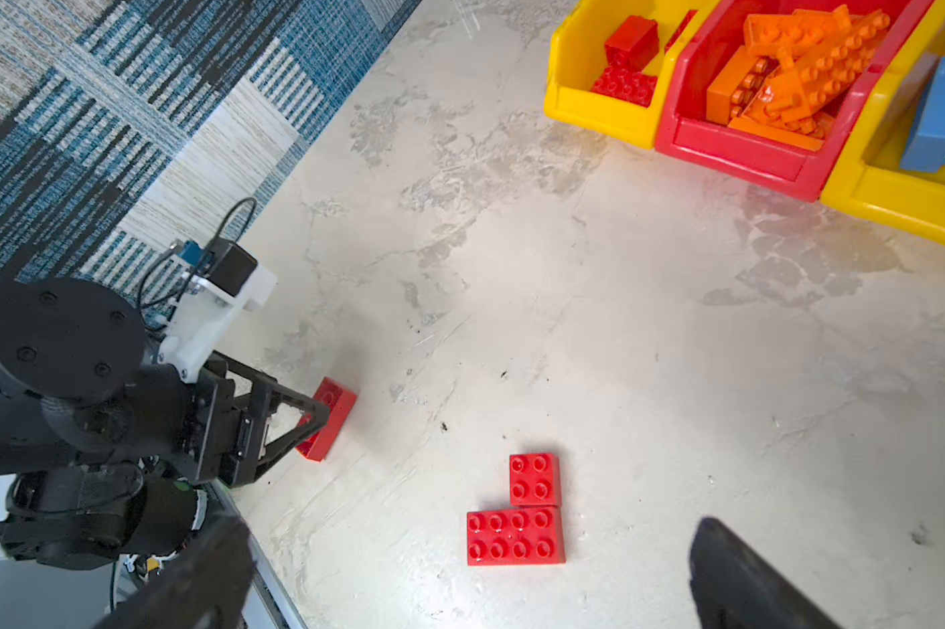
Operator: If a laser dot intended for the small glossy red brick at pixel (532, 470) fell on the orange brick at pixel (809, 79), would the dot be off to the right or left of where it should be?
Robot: Right
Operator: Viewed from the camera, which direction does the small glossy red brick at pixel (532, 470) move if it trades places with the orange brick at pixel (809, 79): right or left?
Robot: Right
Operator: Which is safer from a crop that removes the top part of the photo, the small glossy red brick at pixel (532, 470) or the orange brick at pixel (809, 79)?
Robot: The small glossy red brick
